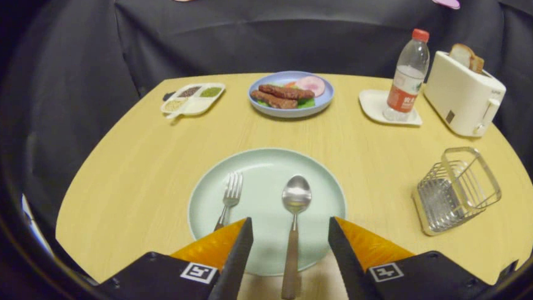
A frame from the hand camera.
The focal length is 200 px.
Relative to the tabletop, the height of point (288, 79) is 1.7 centimetres.
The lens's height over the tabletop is 25.2 centimetres.
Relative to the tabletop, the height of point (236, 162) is 2.1 centimetres.
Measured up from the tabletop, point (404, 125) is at 0.0 centimetres.
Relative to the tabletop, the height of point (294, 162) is 1.7 centimetres.
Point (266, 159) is 1.5 centimetres above the tabletop.
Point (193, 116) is 0.0 centimetres above the tabletop.
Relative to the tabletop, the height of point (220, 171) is 2.1 centimetres.
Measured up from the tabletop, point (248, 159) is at 1.9 centimetres.
